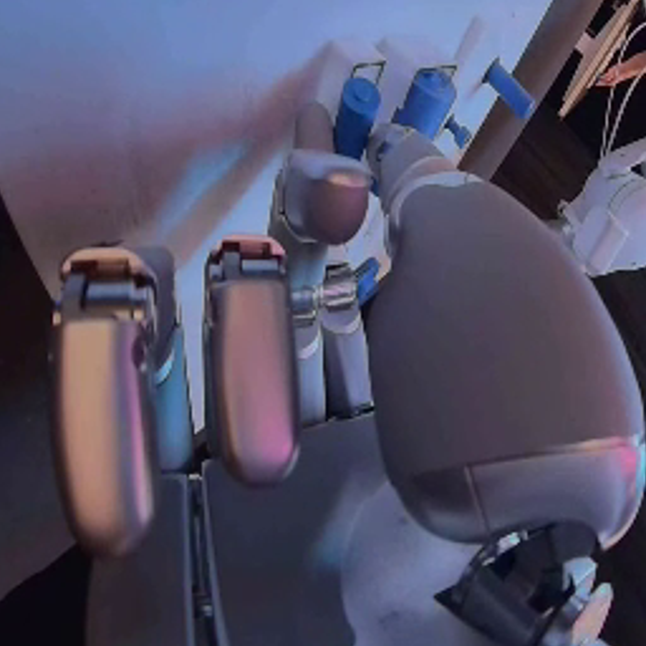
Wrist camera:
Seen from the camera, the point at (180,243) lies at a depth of 131mm.
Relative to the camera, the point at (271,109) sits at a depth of 111mm.
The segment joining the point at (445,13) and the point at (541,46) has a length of 281mm.
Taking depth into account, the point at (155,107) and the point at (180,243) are 55mm apart.
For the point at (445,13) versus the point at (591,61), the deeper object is the point at (591,61).
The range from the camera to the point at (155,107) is 81mm.
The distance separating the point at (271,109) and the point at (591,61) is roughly 1639mm.
